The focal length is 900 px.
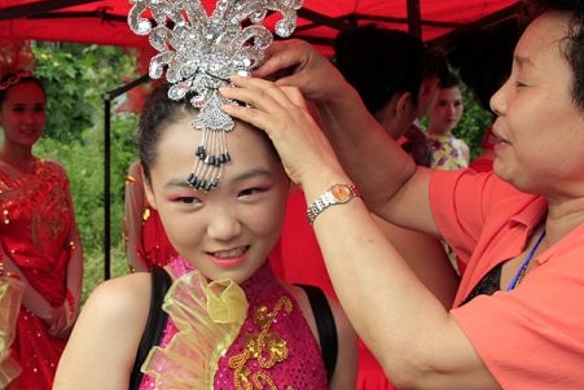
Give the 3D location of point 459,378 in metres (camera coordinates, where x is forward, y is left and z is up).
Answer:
(1.33, -0.24, -0.27)

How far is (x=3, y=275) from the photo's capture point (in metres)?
4.37

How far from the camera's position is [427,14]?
5.41m

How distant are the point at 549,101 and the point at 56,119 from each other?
30.1 feet

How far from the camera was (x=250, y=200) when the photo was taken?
146 cm

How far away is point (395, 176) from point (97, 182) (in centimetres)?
794

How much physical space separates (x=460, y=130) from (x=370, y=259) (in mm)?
9770

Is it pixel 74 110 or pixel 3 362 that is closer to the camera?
pixel 3 362

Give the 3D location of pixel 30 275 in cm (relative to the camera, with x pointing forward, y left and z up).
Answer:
(448, 132, -41)

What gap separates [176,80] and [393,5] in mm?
4067

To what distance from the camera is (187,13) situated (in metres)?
1.47

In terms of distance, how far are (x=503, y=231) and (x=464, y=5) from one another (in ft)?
12.2

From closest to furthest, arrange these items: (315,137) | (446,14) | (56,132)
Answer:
(315,137) < (446,14) < (56,132)

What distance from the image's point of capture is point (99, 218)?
9.69 m

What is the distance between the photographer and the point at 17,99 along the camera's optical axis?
4.67 metres

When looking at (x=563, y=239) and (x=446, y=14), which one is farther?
(x=446, y=14)

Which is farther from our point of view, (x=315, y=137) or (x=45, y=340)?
(x=45, y=340)

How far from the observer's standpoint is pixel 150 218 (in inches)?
209

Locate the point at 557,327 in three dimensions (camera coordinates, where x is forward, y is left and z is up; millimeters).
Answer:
(1286, -370, -184)

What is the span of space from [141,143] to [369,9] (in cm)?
402

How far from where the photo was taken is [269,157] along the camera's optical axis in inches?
57.9

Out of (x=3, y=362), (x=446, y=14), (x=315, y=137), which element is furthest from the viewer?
(x=446, y=14)

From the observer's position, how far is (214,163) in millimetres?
1417
